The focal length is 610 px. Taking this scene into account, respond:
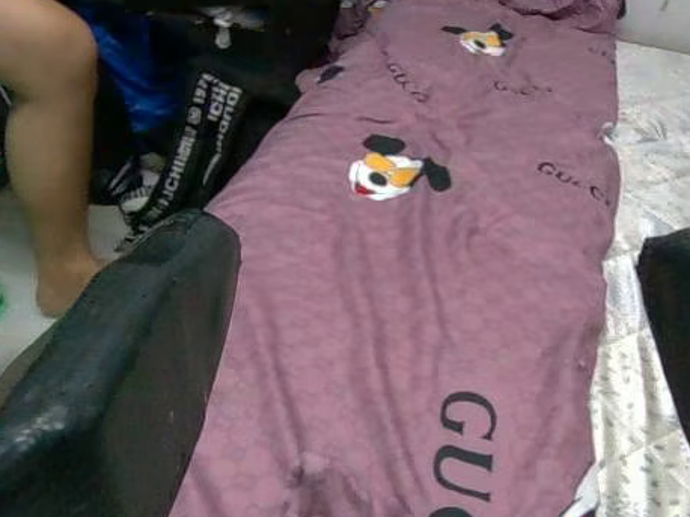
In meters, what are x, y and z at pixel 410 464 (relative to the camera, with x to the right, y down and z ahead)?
(0.047, 0.147, 0.448)

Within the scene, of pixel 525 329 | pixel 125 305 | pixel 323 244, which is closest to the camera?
pixel 125 305

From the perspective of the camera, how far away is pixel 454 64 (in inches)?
38.37

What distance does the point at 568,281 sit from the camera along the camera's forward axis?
599 millimetres

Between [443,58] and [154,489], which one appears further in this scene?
[443,58]

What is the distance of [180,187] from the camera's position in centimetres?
116.8

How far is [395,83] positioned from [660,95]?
497mm

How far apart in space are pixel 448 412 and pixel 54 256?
770 millimetres

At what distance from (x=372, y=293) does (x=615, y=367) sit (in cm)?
23.7

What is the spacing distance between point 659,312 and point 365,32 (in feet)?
3.528

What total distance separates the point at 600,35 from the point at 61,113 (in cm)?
95.3

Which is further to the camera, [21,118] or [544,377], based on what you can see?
[21,118]

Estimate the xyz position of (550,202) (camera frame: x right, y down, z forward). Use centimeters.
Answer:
(24.2, -6.5, 70.4)

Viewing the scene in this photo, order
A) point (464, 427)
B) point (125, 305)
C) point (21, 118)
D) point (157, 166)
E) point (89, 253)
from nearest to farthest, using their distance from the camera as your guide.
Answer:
point (125, 305)
point (464, 427)
point (21, 118)
point (89, 253)
point (157, 166)

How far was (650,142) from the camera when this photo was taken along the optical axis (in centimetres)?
89.8

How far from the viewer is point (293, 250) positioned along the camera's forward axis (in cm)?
62.4

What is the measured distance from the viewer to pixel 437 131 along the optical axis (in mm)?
816

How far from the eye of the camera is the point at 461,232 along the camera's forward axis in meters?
0.657

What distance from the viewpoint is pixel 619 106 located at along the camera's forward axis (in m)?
0.983

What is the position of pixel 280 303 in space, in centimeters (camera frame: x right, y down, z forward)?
(-5.7, 4.0, 56.6)

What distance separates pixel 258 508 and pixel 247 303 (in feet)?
0.628

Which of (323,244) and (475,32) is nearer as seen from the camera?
(323,244)

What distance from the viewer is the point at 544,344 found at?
529 mm
